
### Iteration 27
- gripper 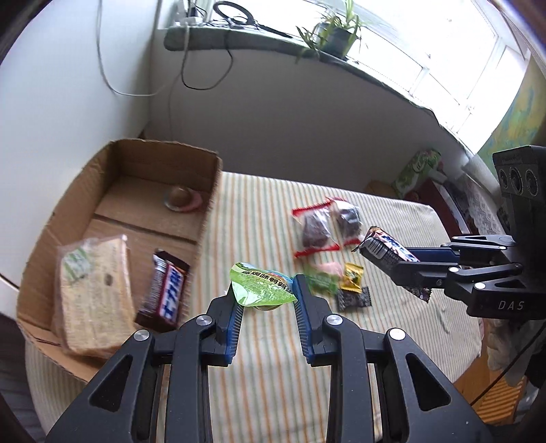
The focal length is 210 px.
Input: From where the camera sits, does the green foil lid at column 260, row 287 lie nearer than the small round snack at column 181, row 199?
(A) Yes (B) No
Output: A
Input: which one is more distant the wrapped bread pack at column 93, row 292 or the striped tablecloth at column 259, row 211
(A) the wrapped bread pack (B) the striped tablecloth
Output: B

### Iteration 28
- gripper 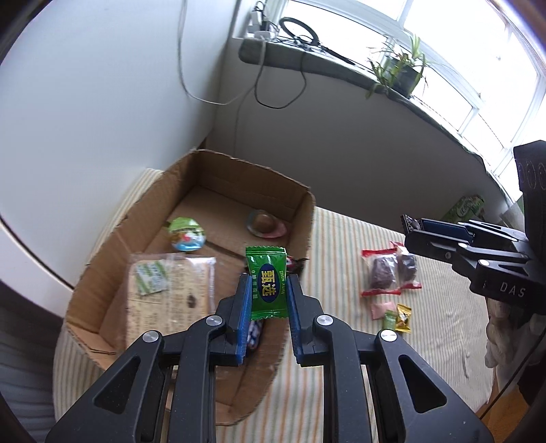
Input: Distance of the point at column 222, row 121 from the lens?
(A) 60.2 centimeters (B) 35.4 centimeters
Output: A
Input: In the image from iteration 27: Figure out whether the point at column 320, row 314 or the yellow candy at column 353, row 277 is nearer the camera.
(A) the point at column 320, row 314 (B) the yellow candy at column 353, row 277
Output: A
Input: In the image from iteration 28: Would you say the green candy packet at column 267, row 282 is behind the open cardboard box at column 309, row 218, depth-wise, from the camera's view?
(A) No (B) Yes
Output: A

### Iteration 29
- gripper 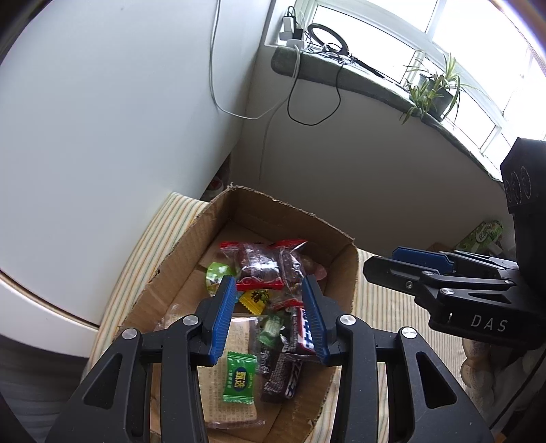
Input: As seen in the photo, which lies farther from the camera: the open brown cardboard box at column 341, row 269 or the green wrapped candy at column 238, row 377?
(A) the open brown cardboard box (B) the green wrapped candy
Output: A
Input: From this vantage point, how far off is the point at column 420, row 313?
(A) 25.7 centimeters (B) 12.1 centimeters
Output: A
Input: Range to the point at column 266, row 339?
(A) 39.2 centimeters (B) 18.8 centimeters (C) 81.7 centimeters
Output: B
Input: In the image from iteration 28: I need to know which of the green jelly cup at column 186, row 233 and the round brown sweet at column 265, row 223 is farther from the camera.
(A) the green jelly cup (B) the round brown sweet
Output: B

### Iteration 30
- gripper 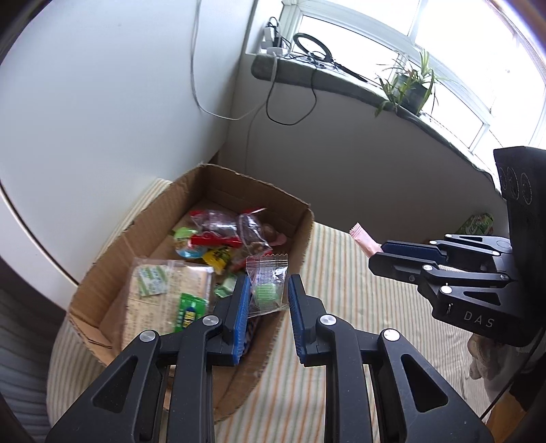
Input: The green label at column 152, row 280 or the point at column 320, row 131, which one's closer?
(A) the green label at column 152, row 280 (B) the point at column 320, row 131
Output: A
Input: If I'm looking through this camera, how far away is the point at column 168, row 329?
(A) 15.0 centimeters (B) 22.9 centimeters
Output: A
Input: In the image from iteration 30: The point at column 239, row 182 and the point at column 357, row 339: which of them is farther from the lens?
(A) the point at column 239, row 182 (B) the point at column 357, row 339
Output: A
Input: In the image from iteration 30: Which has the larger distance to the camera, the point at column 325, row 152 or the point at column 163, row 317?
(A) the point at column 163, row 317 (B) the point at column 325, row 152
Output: B
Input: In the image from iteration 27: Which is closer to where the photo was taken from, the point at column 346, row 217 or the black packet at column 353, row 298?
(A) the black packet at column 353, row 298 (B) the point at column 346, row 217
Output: A
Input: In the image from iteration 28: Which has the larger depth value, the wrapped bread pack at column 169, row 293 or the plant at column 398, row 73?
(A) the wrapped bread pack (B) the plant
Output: B
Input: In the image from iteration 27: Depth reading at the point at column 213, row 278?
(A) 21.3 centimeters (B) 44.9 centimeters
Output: A
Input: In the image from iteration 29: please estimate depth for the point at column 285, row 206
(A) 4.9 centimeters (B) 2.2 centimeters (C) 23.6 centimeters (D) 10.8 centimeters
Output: C
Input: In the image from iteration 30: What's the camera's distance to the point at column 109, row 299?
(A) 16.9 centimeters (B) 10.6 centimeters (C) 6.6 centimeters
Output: A
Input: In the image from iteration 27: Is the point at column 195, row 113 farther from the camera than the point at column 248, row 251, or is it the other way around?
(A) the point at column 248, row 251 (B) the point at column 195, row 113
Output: B
